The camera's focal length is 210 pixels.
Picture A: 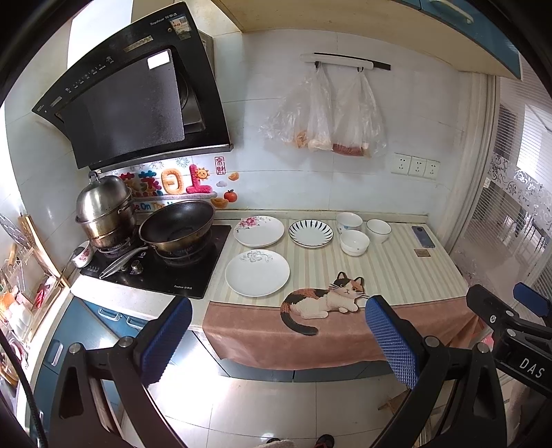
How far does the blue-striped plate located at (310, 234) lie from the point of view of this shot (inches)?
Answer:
33.9
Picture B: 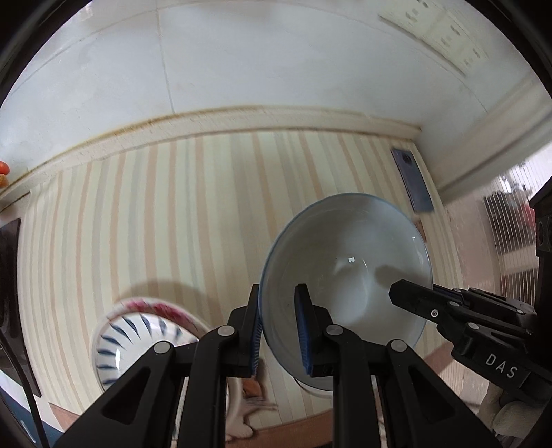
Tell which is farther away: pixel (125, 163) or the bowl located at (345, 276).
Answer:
pixel (125, 163)
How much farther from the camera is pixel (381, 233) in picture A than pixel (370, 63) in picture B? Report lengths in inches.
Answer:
23.1
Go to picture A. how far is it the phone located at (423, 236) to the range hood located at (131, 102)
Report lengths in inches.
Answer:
49.9
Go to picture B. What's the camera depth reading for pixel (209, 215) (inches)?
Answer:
11.0
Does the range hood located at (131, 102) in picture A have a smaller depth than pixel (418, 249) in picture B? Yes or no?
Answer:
No
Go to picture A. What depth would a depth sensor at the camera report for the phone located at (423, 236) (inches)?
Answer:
31.8
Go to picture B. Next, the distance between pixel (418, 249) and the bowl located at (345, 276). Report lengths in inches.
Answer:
2.3
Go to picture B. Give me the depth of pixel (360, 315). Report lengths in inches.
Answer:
5.5
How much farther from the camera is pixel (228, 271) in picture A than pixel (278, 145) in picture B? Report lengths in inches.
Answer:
13.7
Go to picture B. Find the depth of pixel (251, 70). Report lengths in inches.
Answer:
8.8
